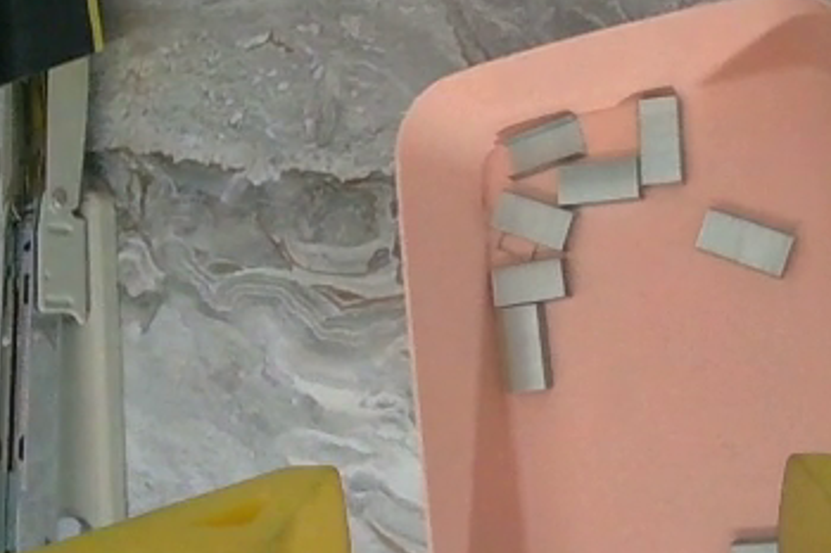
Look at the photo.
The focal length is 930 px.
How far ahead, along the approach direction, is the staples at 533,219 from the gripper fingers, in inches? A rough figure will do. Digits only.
7
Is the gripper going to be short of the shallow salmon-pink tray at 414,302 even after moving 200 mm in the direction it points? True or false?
False.
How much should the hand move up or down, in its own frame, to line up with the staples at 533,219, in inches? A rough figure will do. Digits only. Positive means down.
3
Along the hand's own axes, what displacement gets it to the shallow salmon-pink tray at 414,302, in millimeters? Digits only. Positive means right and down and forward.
[-39, 73, 144]
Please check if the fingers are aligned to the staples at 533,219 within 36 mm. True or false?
False.
